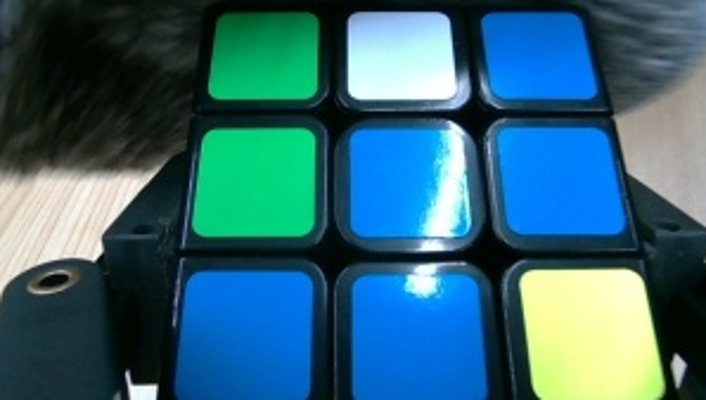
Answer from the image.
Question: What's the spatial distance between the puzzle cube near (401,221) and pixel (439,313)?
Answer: About 1.4 cm

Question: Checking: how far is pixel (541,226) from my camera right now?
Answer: About 7.4 cm

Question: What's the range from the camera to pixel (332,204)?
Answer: About 7.7 cm

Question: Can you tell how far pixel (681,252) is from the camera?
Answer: About 7.4 cm

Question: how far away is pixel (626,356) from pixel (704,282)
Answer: About 2.1 cm

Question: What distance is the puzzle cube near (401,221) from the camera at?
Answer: About 7.5 cm

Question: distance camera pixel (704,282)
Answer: About 7.7 cm

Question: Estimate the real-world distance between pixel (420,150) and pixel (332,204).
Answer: About 1.6 cm

